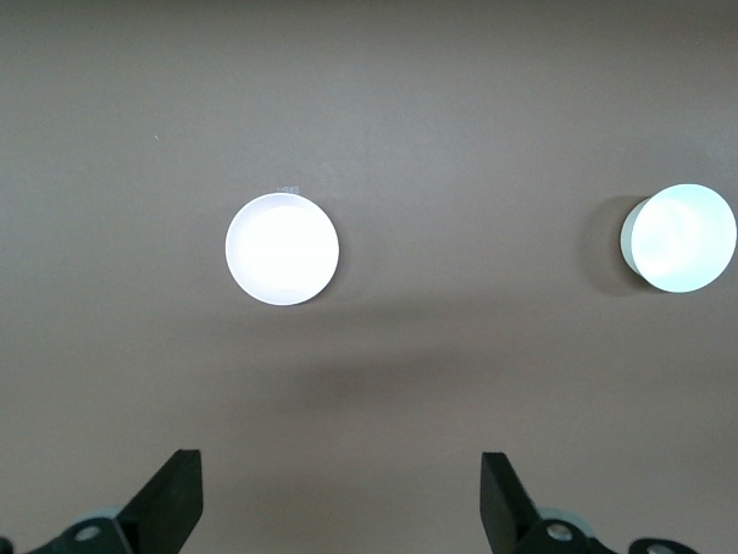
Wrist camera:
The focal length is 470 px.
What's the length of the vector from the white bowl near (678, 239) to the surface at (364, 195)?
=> approx. 36.9 centimetres
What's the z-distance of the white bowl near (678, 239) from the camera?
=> approx. 54.2 centimetres
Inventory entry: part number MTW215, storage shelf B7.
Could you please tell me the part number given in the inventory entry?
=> MTW215
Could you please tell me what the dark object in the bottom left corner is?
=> A black gripper finger
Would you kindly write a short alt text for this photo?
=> Two pale round objects rest on a plain grey-brown surface, with black gripper fingers at the bottom edge.
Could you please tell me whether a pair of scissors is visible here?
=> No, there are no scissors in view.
